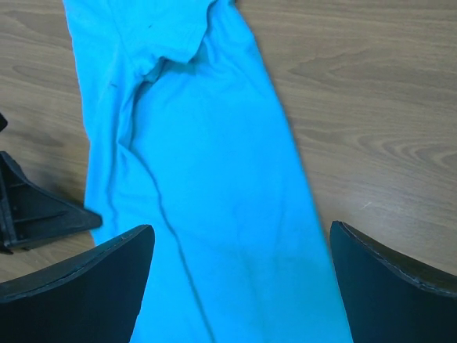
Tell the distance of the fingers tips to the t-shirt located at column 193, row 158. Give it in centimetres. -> The gap is 19.8 cm.
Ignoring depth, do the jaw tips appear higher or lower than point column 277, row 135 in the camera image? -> In the camera image, the jaw tips appear lower than point column 277, row 135.
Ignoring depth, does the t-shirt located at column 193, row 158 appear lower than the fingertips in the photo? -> No.
